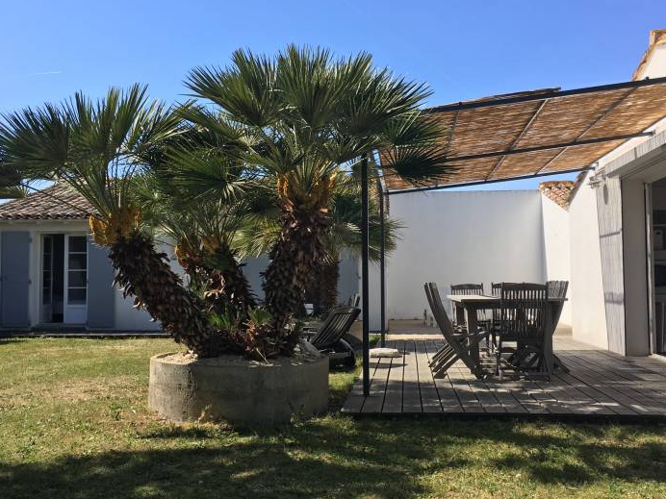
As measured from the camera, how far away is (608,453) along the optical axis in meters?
4.24

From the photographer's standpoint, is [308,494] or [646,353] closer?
[308,494]

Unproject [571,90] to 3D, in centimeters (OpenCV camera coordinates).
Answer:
(224, -150, 591)

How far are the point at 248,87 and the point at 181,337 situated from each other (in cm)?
228

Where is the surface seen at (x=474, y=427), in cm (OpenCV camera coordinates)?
(113, 141, 500)

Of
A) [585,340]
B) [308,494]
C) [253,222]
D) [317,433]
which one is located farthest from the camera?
[585,340]

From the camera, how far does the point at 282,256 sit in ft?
18.6

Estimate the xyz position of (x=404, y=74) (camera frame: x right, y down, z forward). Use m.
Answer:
(0.63, -1.54, 5.51)

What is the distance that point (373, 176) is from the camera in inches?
309

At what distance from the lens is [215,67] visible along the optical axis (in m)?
5.41

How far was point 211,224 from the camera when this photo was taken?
6356 mm

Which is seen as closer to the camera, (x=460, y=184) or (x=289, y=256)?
(x=289, y=256)

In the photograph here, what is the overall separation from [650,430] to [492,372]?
2.65 metres

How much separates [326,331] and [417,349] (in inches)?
95.4

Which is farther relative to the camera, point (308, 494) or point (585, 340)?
point (585, 340)

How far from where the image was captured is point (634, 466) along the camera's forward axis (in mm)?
3954

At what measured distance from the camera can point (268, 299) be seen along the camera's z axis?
5.72 meters

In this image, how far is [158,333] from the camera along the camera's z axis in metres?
13.3

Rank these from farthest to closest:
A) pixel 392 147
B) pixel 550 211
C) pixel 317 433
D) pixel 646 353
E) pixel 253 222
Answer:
pixel 550 211, pixel 646 353, pixel 253 222, pixel 392 147, pixel 317 433

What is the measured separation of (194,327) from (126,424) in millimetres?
976

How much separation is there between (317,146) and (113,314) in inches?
373

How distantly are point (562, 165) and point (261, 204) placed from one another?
620 cm

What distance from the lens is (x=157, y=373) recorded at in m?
5.63
